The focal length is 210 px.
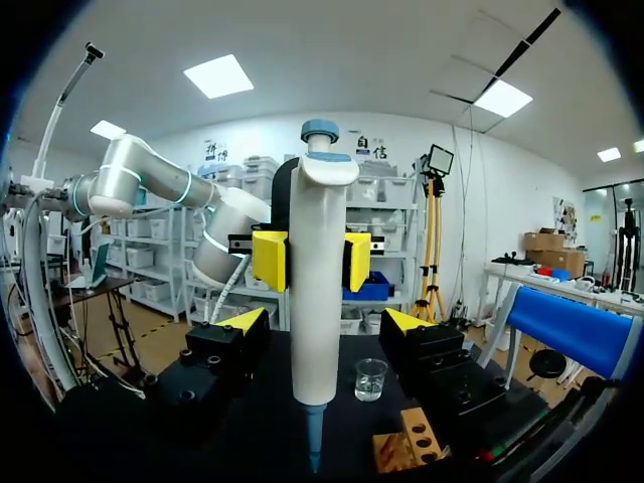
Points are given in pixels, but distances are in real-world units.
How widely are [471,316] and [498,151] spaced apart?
2441 mm

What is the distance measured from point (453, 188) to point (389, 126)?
43.44 inches

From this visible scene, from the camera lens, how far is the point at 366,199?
1.823 metres

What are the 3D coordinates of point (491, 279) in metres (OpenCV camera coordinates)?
(2.208, 0.592, 2.164)

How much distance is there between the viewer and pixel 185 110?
1.970 meters

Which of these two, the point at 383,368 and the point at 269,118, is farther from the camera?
the point at 269,118

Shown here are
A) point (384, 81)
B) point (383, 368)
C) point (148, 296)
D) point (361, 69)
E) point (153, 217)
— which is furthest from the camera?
point (153, 217)

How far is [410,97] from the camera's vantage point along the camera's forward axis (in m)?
1.880

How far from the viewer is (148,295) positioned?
1.998 metres

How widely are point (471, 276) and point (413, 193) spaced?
59.19 inches

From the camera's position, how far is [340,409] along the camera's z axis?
1.048 feet

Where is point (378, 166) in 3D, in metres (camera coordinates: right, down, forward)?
(0.601, -0.786, 2.302)

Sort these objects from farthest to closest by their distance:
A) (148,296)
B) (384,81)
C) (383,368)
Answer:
(148,296) → (384,81) → (383,368)

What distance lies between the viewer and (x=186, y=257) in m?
2.266

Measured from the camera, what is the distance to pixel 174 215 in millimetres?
2094

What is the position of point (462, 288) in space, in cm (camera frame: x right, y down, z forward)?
(171.1, 67.1, 222.0)

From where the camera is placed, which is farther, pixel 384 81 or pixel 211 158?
pixel 211 158

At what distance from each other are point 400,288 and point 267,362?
6.233ft

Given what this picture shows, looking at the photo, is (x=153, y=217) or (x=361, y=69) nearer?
(x=361, y=69)

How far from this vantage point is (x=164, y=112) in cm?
185.8

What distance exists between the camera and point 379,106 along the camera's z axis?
2.164m

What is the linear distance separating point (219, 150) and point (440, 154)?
2.581m

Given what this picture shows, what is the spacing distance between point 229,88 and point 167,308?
2.630 meters
